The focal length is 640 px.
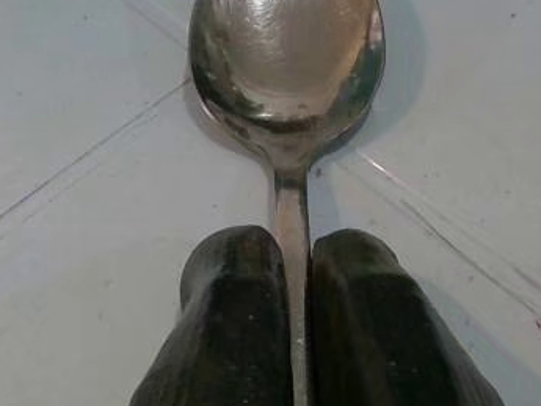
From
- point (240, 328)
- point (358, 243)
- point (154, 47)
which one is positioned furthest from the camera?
point (154, 47)

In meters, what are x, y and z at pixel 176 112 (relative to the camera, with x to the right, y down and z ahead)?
(-0.020, -0.019, 0.133)

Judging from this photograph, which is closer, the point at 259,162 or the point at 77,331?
the point at 77,331

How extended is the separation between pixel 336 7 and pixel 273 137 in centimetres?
3.0

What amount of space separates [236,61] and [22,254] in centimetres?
5.6

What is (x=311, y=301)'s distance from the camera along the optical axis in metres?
0.101

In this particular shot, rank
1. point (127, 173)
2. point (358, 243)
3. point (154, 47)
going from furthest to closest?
point (154, 47) > point (127, 173) > point (358, 243)

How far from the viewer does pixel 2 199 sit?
0.399 ft

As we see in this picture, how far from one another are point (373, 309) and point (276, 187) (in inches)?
2.05

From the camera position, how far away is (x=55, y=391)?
96 mm

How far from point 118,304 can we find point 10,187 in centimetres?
3.8

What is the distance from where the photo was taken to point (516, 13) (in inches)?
5.99

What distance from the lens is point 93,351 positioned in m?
0.100

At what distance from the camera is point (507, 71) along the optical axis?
13.8 cm

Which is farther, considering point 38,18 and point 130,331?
point 38,18

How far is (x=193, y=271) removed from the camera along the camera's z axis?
0.339ft

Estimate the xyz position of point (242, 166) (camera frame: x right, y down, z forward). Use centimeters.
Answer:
(-0.6, -0.7, 12.7)

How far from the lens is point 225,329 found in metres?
0.072

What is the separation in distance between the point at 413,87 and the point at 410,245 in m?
0.039

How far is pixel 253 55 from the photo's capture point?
0.425 feet

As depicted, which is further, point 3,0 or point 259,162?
point 3,0

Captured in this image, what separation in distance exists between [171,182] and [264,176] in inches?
0.74

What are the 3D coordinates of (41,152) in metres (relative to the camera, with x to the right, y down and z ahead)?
(-0.047, -0.010, 0.129)
